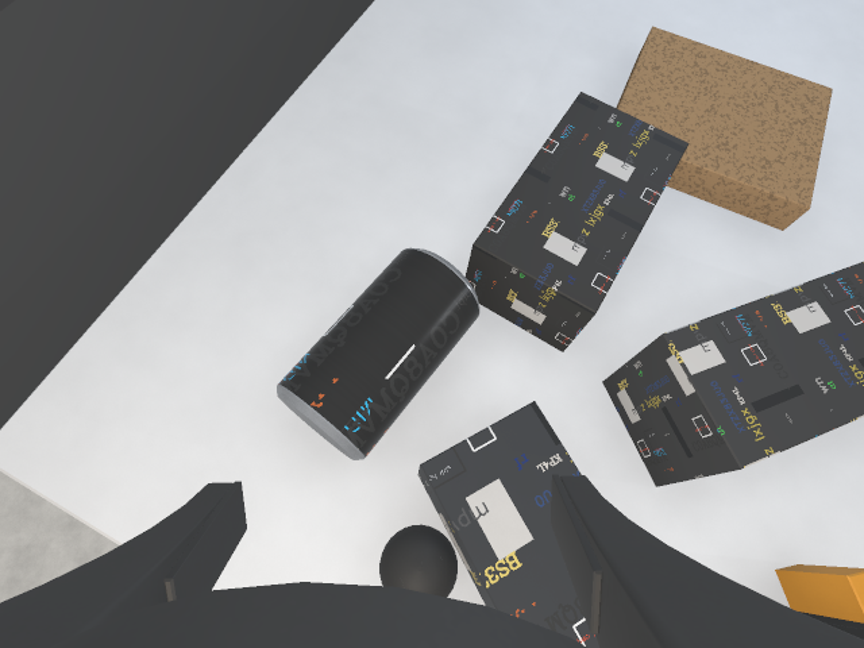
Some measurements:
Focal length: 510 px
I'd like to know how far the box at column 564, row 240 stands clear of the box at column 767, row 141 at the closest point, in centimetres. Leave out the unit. 1.7
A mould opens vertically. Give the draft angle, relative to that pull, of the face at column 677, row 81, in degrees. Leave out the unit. 90
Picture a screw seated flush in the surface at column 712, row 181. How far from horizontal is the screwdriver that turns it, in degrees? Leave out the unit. 0
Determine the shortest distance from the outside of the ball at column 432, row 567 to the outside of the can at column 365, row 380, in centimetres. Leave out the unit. 4.4
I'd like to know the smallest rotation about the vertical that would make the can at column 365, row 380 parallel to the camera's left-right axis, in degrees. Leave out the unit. 53
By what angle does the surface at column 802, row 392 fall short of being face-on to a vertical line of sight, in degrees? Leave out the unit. 0
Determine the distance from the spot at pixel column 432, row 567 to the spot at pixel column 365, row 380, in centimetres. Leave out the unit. 10.2
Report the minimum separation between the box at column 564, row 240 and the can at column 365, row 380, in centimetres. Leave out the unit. 1.6
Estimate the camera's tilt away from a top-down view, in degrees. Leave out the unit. 23
